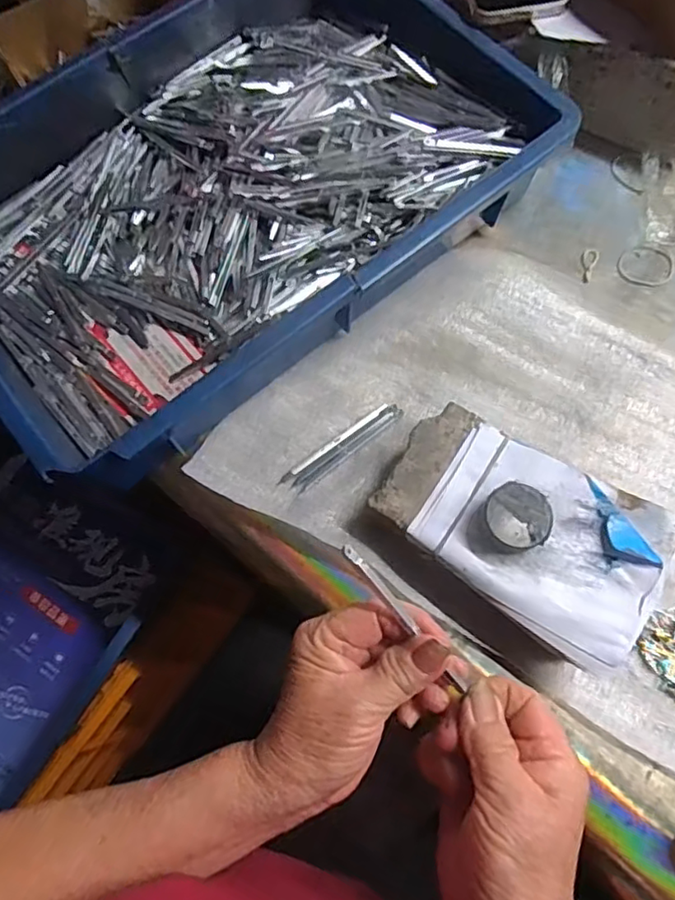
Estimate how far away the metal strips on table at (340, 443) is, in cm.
43.1
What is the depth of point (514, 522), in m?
0.349
